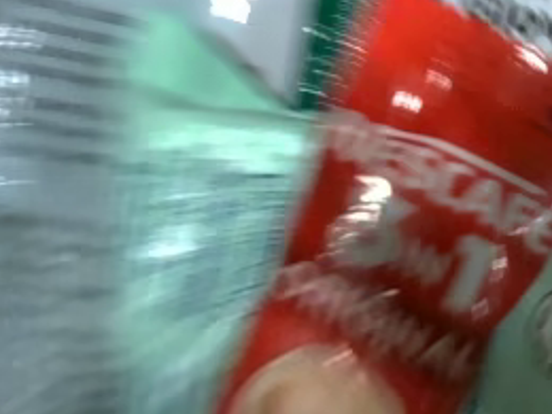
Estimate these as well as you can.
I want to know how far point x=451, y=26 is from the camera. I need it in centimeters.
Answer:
It's 8.1 cm away.
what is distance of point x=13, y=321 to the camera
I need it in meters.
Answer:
The camera is 0.120 m from point x=13, y=321.
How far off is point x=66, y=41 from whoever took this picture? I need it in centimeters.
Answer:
Estimated at 11.8 cm.
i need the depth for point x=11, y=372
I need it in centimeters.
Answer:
Around 12.0 cm.
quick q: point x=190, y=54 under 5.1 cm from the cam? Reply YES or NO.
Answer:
NO
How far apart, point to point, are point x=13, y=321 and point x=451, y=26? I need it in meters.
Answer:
Close to 0.083 m.
